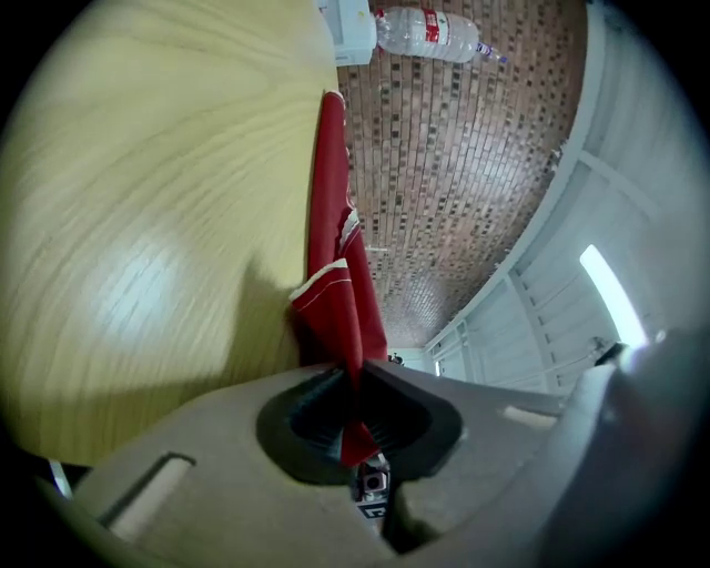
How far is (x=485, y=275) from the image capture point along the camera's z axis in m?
1.918

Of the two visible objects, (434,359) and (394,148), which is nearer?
(394,148)

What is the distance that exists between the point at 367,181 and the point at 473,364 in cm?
351.1

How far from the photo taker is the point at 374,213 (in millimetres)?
1358

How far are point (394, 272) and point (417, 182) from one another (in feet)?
3.481

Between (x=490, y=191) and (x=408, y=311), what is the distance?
2105 millimetres

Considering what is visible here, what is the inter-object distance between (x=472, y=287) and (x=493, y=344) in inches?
46.80

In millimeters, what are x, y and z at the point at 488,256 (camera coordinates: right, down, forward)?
(1551, -278, 1652)

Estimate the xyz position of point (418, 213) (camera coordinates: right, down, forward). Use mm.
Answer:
(538, -572, 1327)

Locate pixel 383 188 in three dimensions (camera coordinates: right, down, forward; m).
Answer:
(0.212, -0.705, 1.176)

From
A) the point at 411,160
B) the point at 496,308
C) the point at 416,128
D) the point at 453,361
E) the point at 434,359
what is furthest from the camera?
the point at 434,359

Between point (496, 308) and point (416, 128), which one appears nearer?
point (416, 128)

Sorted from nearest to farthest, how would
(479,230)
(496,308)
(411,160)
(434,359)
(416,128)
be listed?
(416,128)
(411,160)
(479,230)
(496,308)
(434,359)

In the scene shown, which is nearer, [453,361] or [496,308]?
[496,308]

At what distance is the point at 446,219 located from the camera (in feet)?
4.409

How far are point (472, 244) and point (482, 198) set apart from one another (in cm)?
54.3

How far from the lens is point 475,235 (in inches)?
57.07

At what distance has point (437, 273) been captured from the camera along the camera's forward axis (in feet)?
6.364

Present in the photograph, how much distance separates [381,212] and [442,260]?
0.925 metres

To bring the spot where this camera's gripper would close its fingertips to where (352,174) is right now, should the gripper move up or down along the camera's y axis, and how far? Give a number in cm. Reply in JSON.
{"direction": "up", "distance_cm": 82.4}

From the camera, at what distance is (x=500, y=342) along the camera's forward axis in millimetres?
2102

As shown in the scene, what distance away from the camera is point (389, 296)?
238.7 cm

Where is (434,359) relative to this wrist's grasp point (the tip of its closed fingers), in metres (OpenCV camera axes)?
(2.133, 2.108, 3.970)

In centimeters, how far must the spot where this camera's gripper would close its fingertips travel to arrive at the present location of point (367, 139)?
125.5

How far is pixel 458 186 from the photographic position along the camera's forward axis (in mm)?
1095

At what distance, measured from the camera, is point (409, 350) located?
4.230 meters
